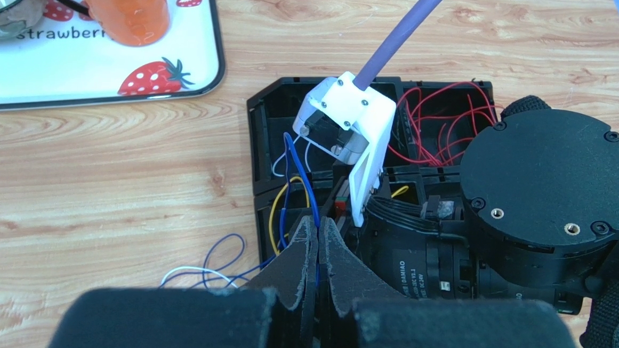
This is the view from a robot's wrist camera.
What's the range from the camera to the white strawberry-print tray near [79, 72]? 421 millimetres
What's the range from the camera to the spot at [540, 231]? 110 millimetres
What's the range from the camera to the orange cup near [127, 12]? 388 millimetres
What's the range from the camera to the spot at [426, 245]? 187 millimetres
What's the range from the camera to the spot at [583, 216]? 110 millimetres
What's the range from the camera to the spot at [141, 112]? 423 millimetres
